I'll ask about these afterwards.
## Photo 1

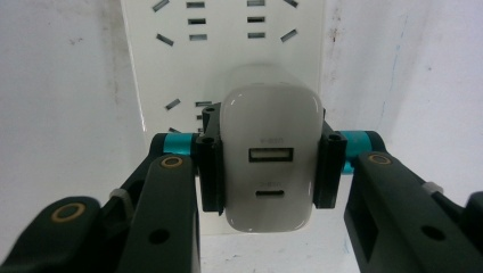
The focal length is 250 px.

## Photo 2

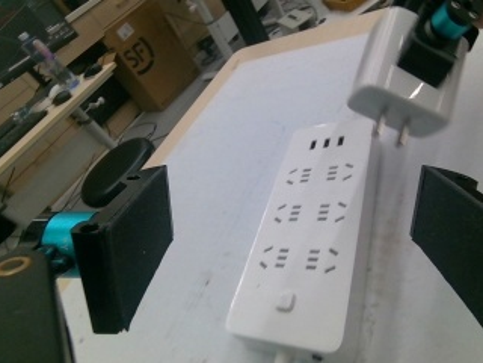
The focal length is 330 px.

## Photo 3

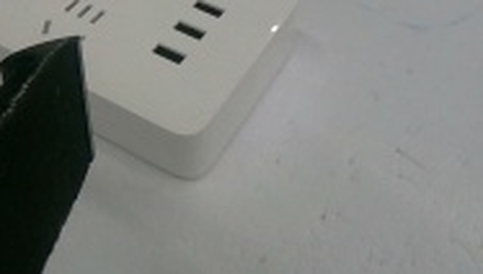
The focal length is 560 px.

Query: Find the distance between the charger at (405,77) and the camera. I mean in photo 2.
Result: 14.9 centimeters
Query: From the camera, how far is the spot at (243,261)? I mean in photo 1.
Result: 18.6 centimeters
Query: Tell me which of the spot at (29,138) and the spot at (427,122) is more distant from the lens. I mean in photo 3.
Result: the spot at (427,122)
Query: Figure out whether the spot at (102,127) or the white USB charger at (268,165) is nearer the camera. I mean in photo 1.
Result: the white USB charger at (268,165)
